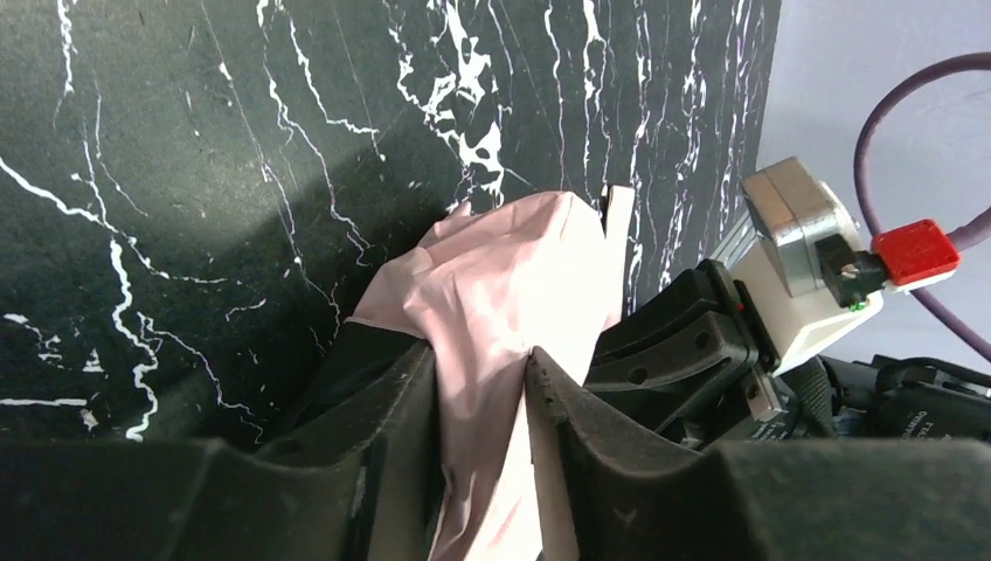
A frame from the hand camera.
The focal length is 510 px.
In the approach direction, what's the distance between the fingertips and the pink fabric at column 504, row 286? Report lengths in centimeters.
0.6 cm
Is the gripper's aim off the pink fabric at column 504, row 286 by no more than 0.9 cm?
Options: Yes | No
No
